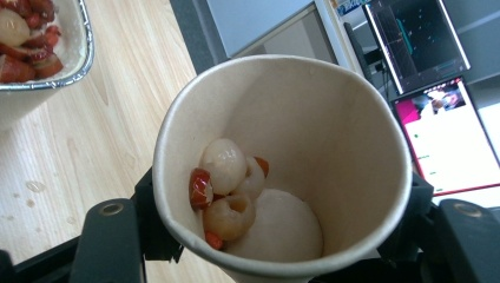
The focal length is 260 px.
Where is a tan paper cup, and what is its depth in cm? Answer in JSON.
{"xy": [304, 116], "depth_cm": 11.6}
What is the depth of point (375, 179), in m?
0.081
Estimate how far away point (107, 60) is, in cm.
33.4
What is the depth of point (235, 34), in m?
1.587
